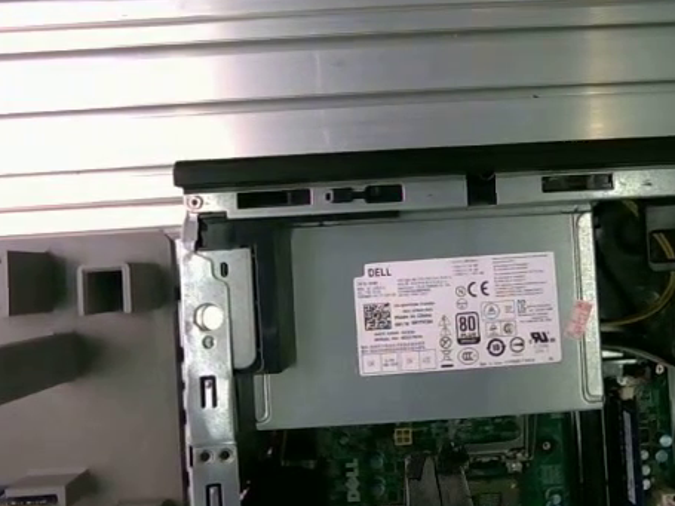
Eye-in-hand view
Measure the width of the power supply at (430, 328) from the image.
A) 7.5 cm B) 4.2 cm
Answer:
A
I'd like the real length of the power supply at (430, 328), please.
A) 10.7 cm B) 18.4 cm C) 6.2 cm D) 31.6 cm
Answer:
A
